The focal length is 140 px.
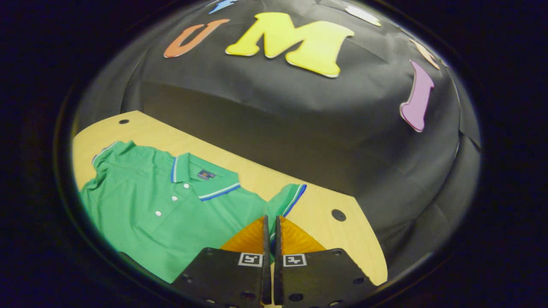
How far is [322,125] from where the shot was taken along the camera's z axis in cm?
33.3

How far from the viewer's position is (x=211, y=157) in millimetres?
369

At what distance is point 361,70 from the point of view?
0.243 m

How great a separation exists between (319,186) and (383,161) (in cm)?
24.8

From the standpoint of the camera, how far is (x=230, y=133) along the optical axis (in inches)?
15.37

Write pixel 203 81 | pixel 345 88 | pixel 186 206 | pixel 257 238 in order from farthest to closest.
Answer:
pixel 203 81, pixel 345 88, pixel 186 206, pixel 257 238

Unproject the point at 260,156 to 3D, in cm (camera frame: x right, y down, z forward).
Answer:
(-4.5, -0.5, 42.2)

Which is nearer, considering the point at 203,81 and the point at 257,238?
the point at 257,238

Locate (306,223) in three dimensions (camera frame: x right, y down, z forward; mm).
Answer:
(70, 167, 267)

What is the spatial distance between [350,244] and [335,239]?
0.170ft

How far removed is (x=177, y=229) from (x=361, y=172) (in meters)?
0.510

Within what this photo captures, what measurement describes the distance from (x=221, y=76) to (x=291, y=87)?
0.684 ft

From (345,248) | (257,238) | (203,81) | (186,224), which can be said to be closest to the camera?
(257,238)

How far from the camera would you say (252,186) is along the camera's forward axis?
327 mm

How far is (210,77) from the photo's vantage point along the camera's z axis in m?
0.306

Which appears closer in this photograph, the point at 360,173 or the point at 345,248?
the point at 345,248

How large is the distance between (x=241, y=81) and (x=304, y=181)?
40.0 centimetres

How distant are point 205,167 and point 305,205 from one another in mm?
276

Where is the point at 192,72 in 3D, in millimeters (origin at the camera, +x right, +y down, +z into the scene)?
(-275, -321, 300)

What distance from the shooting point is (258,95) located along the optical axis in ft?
1.041

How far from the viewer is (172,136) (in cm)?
36.6

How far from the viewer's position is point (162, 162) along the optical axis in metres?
0.237

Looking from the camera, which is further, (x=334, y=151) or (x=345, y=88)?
(x=334, y=151)
